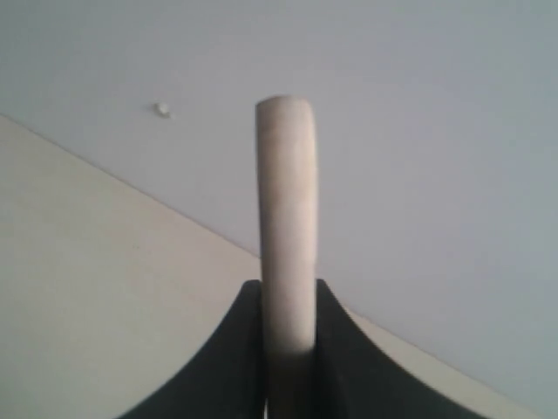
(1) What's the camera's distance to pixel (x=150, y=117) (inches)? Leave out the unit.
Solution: 18.7
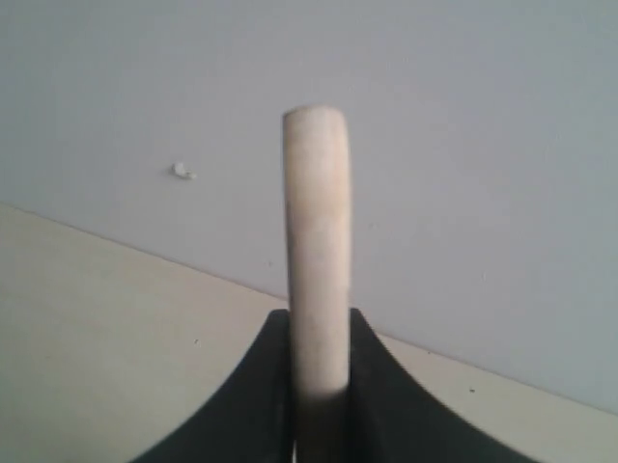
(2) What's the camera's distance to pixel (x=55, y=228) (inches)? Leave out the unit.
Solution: 21.3
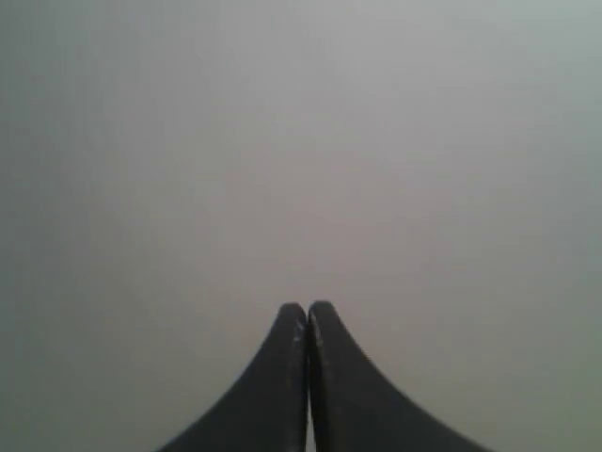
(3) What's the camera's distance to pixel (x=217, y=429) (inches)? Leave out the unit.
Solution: 2.6
